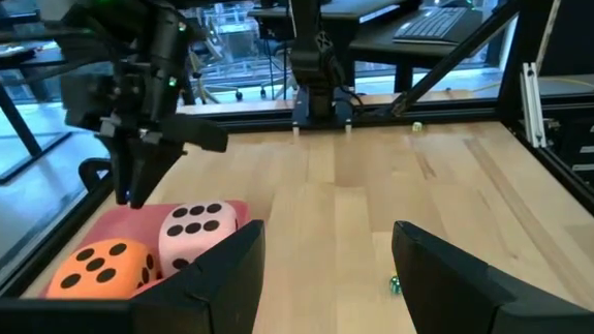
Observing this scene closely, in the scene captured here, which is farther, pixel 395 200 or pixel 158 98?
pixel 395 200

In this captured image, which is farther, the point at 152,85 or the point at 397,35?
the point at 397,35

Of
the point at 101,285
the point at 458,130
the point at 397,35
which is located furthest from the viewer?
the point at 397,35

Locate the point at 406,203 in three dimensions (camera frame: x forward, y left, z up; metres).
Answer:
(0.474, -0.155, -0.052)

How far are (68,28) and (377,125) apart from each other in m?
0.528

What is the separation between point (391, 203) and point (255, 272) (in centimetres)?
41.5

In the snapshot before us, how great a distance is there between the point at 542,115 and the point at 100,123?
71.7 cm

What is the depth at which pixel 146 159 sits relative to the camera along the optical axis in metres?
0.326

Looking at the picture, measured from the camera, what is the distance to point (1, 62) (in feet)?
7.539

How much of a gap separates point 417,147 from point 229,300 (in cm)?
57.8

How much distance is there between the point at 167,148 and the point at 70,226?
263 millimetres

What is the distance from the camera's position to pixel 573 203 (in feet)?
1.465

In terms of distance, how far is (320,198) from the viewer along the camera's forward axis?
1.634 ft

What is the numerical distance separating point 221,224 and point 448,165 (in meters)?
0.384

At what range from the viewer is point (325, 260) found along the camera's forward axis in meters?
0.397

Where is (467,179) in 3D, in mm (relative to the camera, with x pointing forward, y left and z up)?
(509, -260, -19)

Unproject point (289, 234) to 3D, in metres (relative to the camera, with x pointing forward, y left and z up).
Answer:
(0.438, 0.010, -0.088)

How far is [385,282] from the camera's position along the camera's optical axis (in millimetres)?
361

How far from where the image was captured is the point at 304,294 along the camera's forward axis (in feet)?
1.170

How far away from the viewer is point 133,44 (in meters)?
0.317

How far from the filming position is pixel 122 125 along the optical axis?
310 mm

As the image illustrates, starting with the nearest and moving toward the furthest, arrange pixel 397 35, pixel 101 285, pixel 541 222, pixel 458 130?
pixel 101 285 → pixel 541 222 → pixel 458 130 → pixel 397 35
